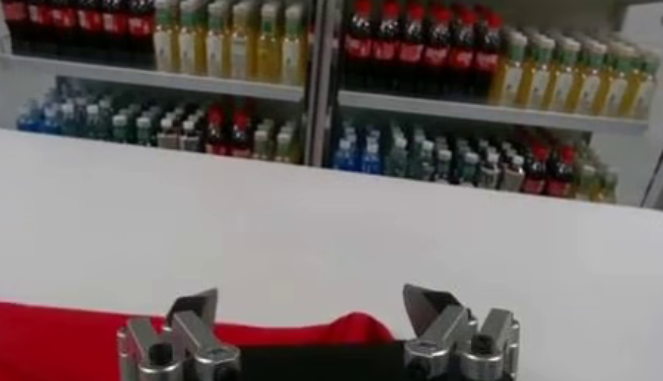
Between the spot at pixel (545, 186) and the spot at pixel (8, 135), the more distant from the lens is the spot at pixel (545, 186).
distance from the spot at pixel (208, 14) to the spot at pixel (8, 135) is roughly 90 centimeters
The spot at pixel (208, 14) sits 143 centimeters from the camera.
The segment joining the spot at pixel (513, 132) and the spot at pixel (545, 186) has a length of 24 centimeters.
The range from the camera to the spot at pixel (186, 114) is 158 centimeters.
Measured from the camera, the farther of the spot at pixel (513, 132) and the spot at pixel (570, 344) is the spot at pixel (513, 132).
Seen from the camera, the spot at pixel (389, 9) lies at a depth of 137 centimeters.
